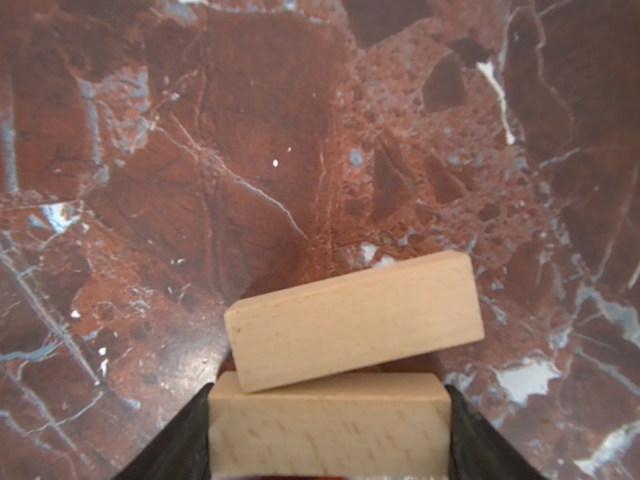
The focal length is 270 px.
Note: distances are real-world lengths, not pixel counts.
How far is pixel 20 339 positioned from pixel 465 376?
161 millimetres

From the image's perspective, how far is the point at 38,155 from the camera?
0.095 metres

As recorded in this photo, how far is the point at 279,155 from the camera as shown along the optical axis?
92mm

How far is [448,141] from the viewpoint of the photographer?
90 mm

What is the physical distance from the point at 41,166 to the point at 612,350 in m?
0.208

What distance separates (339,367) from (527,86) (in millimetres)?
105

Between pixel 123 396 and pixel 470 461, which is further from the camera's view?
pixel 123 396

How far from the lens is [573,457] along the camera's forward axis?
96 millimetres

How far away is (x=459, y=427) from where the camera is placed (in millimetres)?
77

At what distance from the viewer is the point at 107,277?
9.7cm

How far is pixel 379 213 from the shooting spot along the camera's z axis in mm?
93

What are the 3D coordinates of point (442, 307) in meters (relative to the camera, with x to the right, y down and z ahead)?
(0.036, 0.019, 0.080)

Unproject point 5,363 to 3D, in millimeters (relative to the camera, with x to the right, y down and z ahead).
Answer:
(-115, 42, 101)

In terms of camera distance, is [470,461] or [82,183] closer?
[470,461]

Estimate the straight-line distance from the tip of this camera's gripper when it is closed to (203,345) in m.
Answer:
0.046

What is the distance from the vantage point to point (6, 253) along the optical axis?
0.098m

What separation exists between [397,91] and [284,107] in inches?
1.49

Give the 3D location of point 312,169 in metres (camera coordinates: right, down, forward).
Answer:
(-0.003, -0.022, 0.092)

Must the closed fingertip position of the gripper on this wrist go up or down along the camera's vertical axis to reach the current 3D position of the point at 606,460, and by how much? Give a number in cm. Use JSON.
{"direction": "down", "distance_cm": 2.4}

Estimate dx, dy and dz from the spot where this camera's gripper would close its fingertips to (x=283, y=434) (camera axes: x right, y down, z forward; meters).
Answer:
(-0.012, 0.006, -0.009)

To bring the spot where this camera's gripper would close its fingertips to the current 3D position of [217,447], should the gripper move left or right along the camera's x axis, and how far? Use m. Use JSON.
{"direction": "left", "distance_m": 0.033}

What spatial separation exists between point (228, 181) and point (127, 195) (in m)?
0.035

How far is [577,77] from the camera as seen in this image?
87 mm

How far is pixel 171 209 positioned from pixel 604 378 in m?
0.162

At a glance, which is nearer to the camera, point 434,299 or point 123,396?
point 434,299
